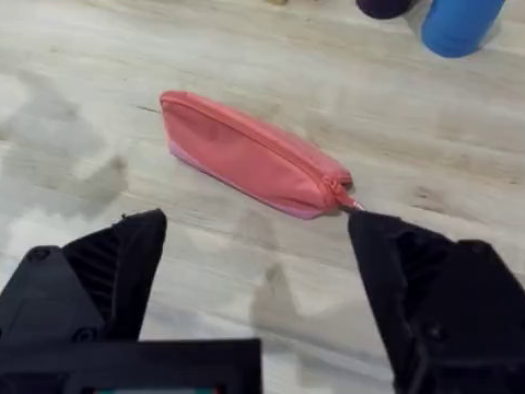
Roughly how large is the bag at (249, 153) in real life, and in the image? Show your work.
Real size ≈ 24.2 cm
Edges: (162, 110), (356, 207)
Size in pixels = √((356 − 162)² + (207 − 110)²) = 217 px
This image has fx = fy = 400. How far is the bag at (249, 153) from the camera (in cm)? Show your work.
Distance = focal length × real size / size in pixels = 400 × 24.2 / 217 = 44.6 cm
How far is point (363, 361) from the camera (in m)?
0.429
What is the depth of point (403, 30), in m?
0.528
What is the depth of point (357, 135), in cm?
49.6
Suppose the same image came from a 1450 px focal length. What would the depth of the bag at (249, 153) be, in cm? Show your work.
Distance = focal length × real size / size in pixels = 1450 × 24.2 / 217 = 161.7 cm
